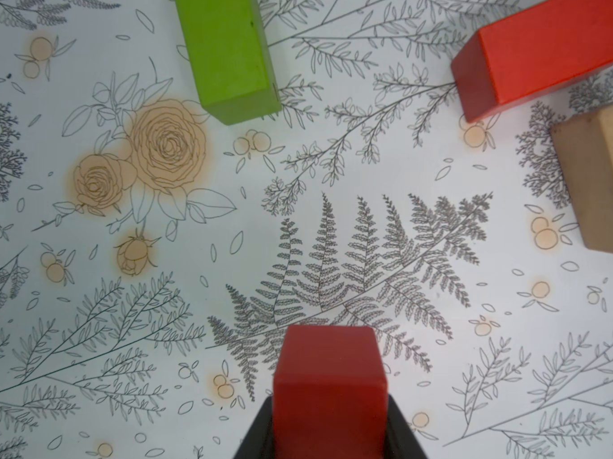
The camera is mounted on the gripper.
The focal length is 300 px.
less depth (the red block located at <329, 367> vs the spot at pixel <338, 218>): The red block located at <329, 367>.
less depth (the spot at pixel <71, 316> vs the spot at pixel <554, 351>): The spot at pixel <554, 351>.
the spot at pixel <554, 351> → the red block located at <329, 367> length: 0.140 meters.
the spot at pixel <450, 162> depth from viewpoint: 0.146 meters.
